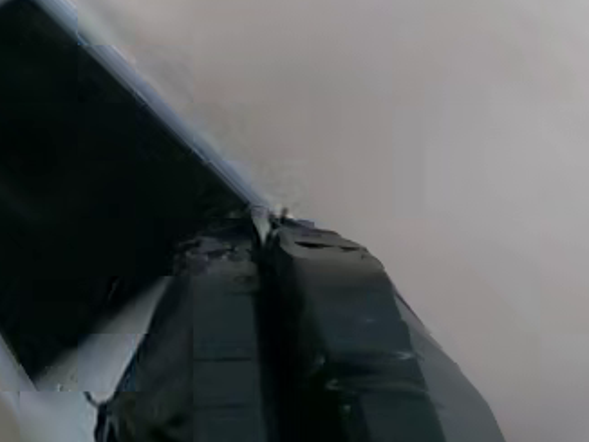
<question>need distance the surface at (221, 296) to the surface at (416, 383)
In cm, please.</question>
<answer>around 2.0cm</answer>
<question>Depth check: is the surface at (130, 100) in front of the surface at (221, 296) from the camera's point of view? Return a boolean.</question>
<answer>false</answer>
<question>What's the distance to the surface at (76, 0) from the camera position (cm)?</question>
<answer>around 16.4cm</answer>
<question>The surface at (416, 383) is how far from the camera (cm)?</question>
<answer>around 6.5cm</answer>
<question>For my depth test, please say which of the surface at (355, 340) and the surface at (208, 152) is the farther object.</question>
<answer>the surface at (208, 152)</answer>
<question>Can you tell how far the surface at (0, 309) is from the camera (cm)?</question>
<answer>around 12.9cm</answer>
